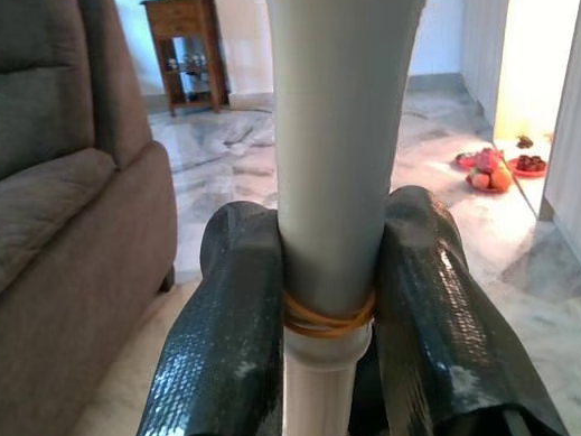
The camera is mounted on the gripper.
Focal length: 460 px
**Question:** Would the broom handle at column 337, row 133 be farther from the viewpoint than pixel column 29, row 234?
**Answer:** No.

